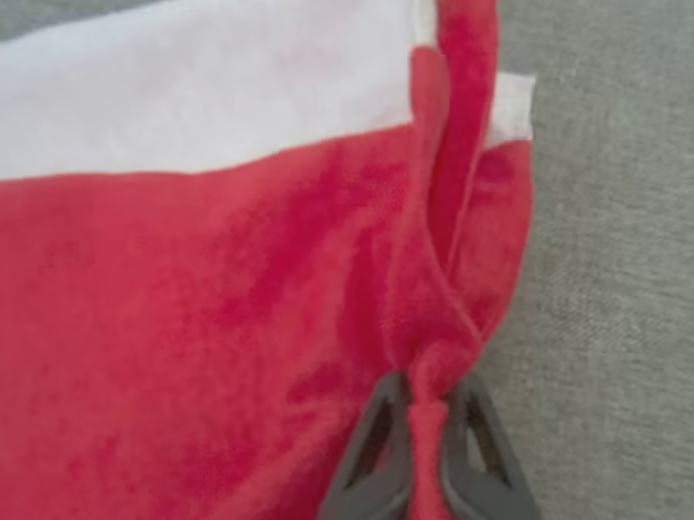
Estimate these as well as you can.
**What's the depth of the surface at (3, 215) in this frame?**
approximately 12.9 centimeters

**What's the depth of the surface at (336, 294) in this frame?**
approximately 11.2 centimeters

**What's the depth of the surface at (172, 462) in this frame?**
approximately 10.6 centimeters

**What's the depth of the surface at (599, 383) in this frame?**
approximately 10.7 centimeters

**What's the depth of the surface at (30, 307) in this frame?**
approximately 12.0 centimeters

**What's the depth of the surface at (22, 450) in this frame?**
approximately 11.0 centimeters

